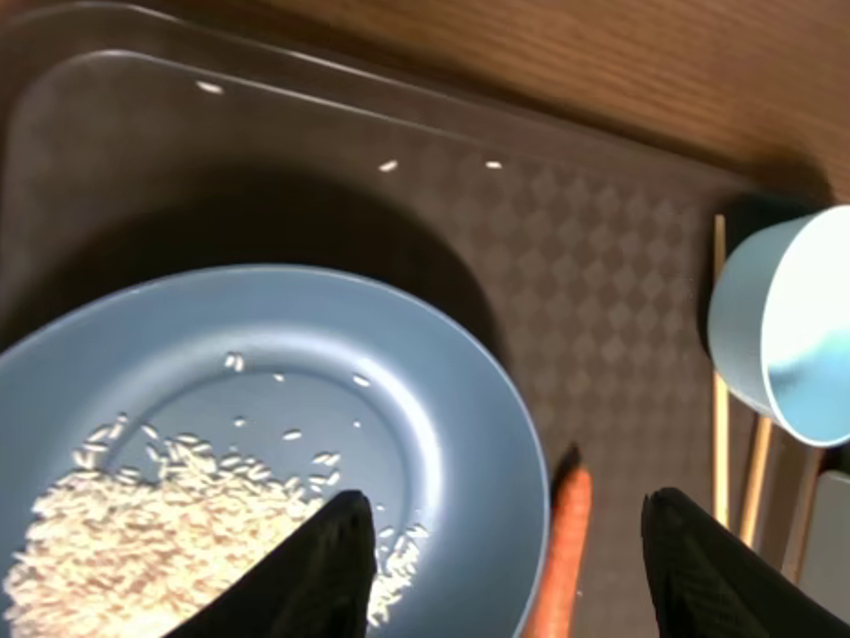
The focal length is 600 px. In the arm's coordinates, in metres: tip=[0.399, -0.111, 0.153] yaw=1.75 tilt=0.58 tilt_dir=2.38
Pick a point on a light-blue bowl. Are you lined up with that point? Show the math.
Light-blue bowl: pixel (812, 292)
Going straight down, the gripper lands at: (324, 350)
Offset right in the image: about 0.269 m
Offset up in the image: about 0.012 m
Image right, in the arm's axes = (cos(yaw), sin(yaw)) = (cos(1.75), sin(1.75)) = (-0.178, 0.984)
Image up, in the arm's axes = (-sin(yaw), cos(yaw)) = (-0.984, -0.178)
Move = offset right * image right + offset up * image up = 0.269 * (-0.178, 0.984) + 0.012 * (-0.984, -0.178) = (-0.060, 0.263) m
New position = tip + move = (0.399, -0.111) + (-0.060, 0.263) = (0.339, 0.152) m
Length of the move = sqrt((-0.060)^2 + 0.263^2) = 0.270 m
Lined up (within 0.02 m)? 0.270 >= 0.02, so no
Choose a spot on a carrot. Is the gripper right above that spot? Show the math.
Carrot: pixel (576, 492)
Going straight down, the gripper lands at: (324, 350)
Offset right in the image: about 0.112 m
Offset up in the image: about -0.077 m
Image right, in the arm's axes = (cos(yaw), sin(yaw)) = (cos(1.75), sin(1.75)) = (-0.178, 0.984)
Image up, in the arm's axes = (-sin(yaw), cos(yaw)) = (-0.984, -0.178)
Move = offset right * image right + offset up * image up = 0.112 * (-0.178, 0.984) + (-0.077) * (-0.984, -0.178) = (0.056, 0.124) m
New position = tip + move = (0.399, -0.111) + (0.056, 0.124) = (0.455, 0.013) m
Length of the move = sqrt(0.056^2 + 0.124^2) = 0.136 m
Lined up (within 0.02 m)? 0.136 >= 0.02, so no
